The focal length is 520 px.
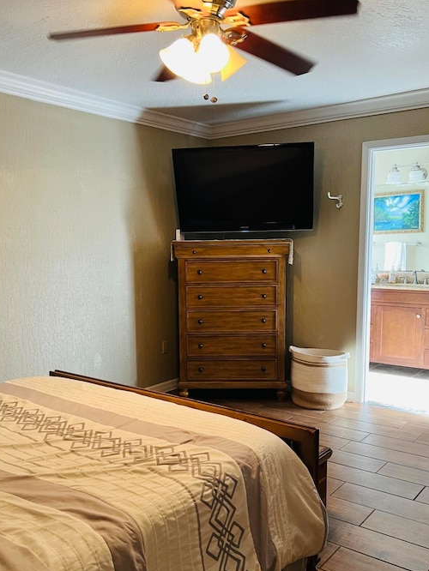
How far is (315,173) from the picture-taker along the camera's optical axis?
4575mm

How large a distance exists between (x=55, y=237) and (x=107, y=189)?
0.64 meters

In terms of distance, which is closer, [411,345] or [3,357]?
[3,357]

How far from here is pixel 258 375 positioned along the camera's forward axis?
14.6 ft

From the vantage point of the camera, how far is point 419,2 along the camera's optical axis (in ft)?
7.86

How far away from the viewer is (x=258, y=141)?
485 centimetres

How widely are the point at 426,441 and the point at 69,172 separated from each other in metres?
3.16

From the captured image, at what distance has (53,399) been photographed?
2174mm

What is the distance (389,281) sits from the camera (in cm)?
610

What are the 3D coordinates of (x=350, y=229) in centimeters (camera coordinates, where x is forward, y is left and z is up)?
(443, -114, 47)

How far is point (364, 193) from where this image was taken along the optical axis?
4.34 meters

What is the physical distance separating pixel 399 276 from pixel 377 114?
2386 millimetres

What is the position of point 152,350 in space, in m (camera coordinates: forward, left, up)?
(4.60, 0.55, -0.57)

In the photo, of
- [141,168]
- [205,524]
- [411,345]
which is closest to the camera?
[205,524]

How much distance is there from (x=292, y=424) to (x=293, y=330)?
9.66 ft

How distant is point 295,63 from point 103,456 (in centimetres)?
208

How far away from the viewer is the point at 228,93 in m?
3.86

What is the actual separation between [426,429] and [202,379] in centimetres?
181

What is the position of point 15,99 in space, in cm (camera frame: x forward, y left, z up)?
(352, 132, 123)

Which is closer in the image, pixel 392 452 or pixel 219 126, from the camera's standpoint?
pixel 392 452

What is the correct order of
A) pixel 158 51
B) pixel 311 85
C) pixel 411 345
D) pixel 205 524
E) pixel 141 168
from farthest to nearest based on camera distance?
pixel 411 345 > pixel 141 168 > pixel 311 85 > pixel 158 51 > pixel 205 524

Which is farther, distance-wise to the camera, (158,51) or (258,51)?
(158,51)

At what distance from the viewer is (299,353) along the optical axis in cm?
441
